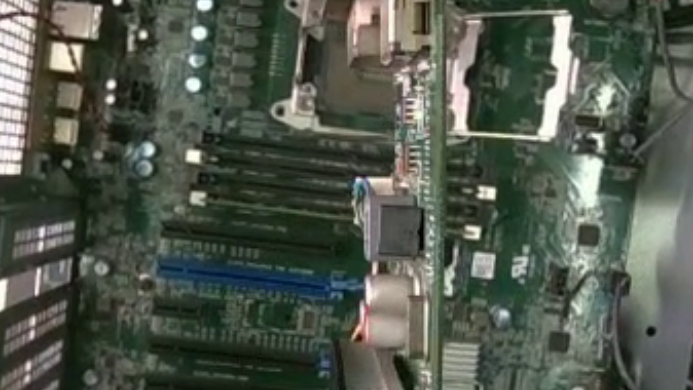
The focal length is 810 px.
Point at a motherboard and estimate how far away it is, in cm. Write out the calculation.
Pixel: (219, 124)
Endpoints: (69, 173), (632, 202)
Size in pixels = sqrt((632 - 69)**2 + (202 - 173)**2) = 564 px
Physical size ~ 29.3 cm
Distance from the camera = focal length * physical size / size in pixels = 810 * 29.3 / 564 = 42.1 cm
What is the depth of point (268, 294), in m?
0.423
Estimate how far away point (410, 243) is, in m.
0.141
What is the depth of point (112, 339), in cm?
42.6
